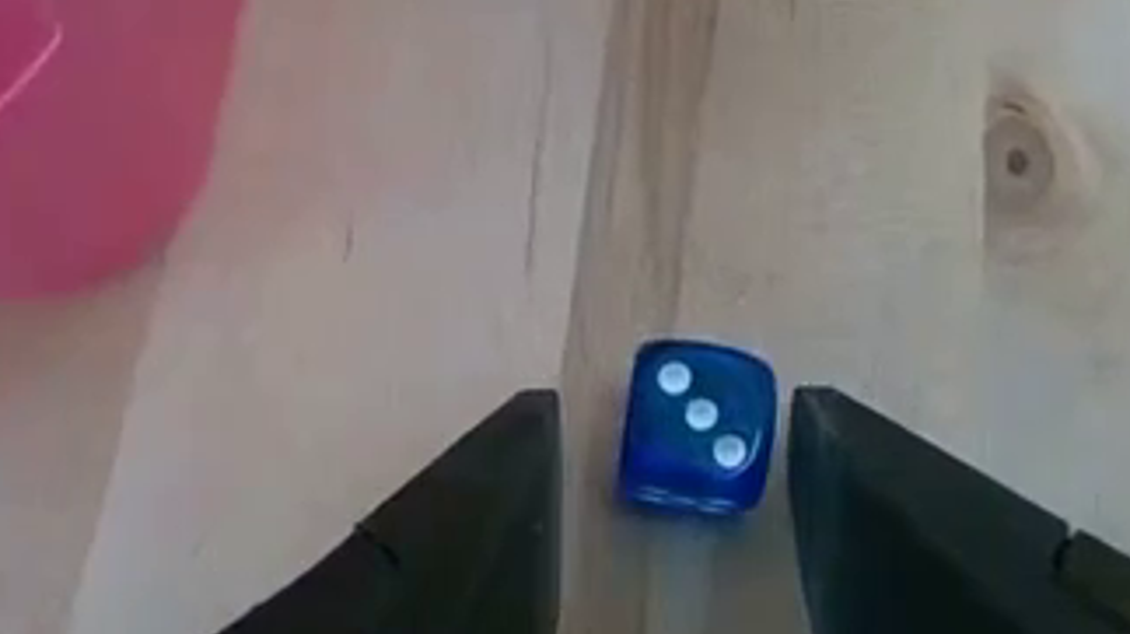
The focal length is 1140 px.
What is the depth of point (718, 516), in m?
0.108
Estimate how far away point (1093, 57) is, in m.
0.131
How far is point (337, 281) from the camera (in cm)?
12.0
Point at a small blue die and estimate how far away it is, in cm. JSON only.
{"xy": [704, 394], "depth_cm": 10.7}
